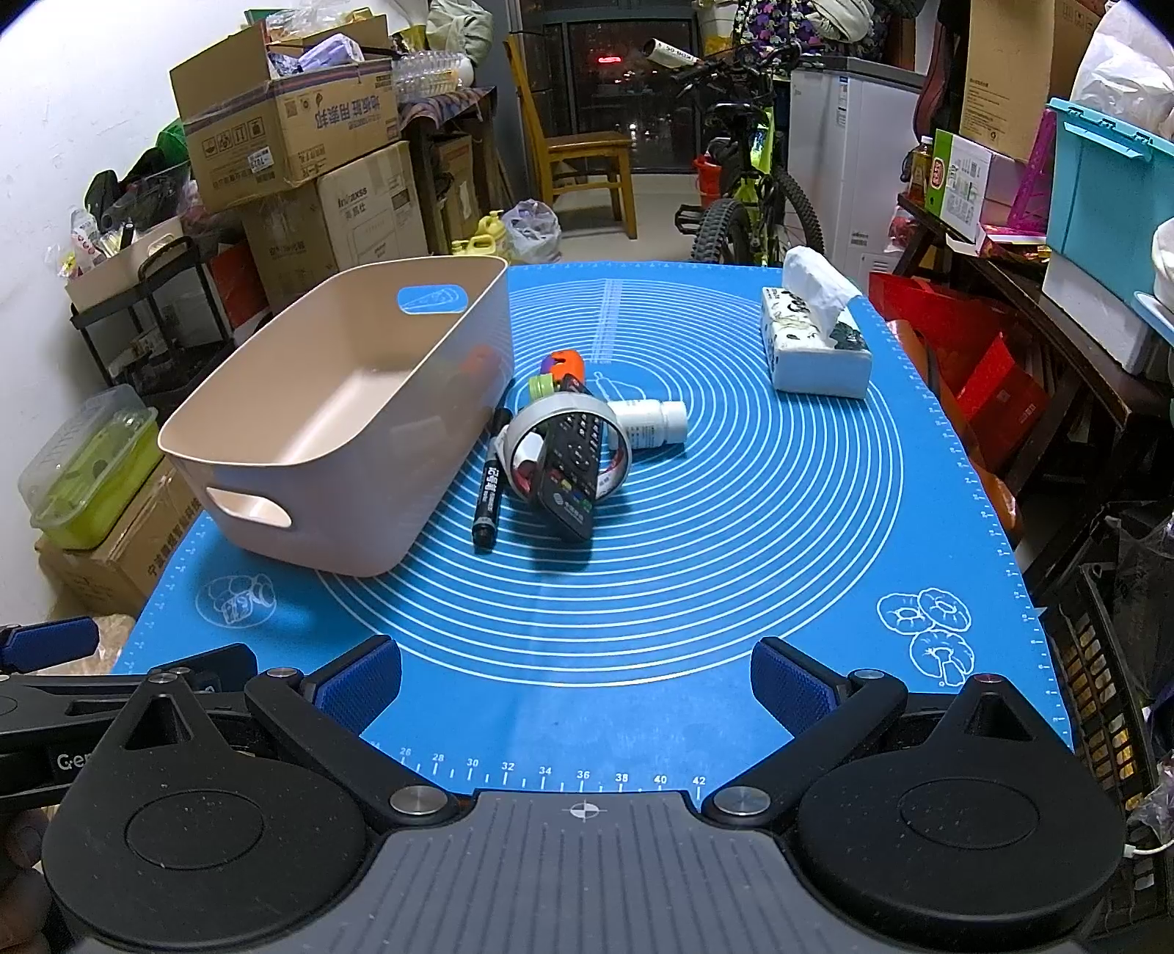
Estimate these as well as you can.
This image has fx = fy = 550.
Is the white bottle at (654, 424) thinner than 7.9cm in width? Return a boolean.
True

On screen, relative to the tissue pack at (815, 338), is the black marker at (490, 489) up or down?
down

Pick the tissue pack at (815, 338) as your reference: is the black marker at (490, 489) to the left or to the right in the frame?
left

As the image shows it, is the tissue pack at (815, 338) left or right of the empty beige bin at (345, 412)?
right

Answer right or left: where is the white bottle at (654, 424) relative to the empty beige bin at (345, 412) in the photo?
right

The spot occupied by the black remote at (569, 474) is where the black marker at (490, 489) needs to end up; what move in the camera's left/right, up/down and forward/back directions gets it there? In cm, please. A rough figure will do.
6 right, 1 up, 2 back

